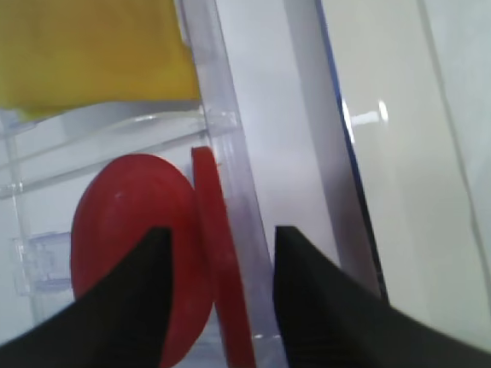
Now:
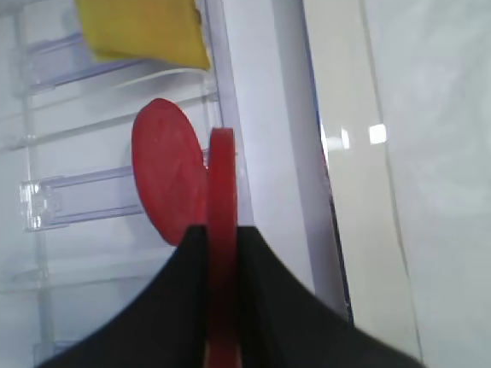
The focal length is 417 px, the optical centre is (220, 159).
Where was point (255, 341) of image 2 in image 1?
on the gripper
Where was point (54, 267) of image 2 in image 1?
hidden
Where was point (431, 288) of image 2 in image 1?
out of view
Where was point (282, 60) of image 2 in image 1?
[301, 78]
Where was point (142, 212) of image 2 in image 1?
hidden
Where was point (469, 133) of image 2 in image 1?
out of view
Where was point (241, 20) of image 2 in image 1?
[241, 26]
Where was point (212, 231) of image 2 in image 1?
on the gripper
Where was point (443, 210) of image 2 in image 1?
out of view
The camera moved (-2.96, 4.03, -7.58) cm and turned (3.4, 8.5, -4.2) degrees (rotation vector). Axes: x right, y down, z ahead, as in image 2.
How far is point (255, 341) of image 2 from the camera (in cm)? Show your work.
In image 1: it moves with the camera, so can't triangulate
Estimated depth ~ 7.7 cm
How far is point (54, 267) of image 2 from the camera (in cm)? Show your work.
In image 1: hidden, so can't triangulate
Estimated depth ~ 32.7 cm
